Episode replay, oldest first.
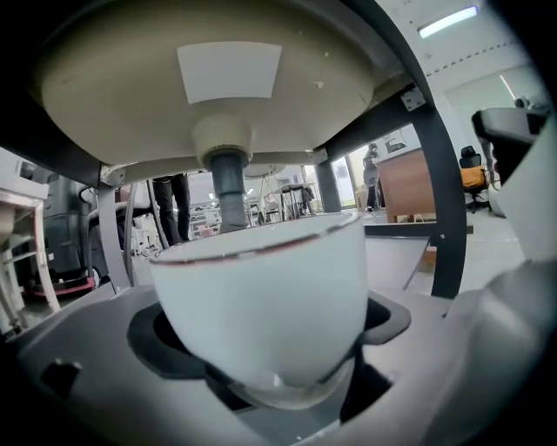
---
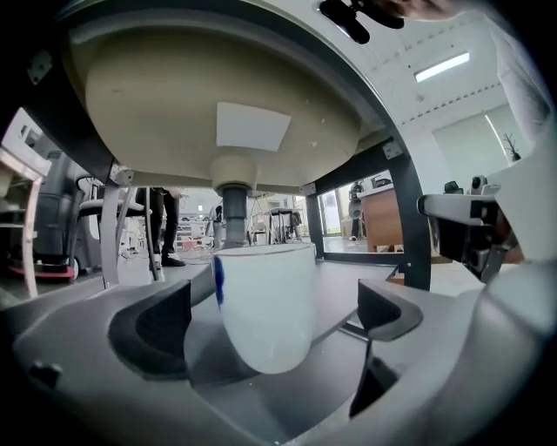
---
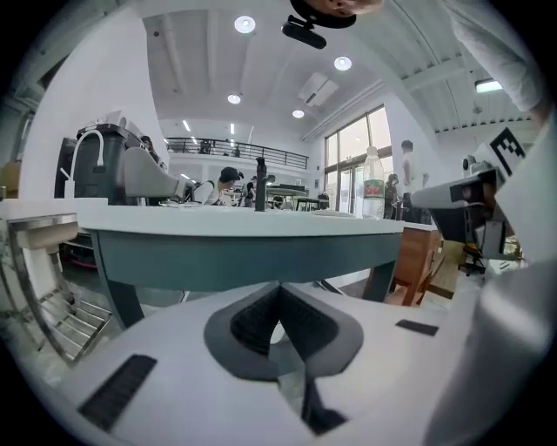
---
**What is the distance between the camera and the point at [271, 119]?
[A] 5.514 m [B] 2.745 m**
A

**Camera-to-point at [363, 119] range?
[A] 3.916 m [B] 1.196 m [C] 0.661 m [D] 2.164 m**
A

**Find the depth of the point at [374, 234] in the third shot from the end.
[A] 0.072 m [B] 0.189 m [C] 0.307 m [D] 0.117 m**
C

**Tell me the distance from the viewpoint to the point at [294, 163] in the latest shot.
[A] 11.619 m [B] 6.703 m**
B

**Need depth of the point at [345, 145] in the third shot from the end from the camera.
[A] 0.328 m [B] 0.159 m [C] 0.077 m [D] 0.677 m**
A

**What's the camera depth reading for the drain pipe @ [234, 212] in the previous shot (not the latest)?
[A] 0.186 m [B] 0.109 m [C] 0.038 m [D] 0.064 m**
A

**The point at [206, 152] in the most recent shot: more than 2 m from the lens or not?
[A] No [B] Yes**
B

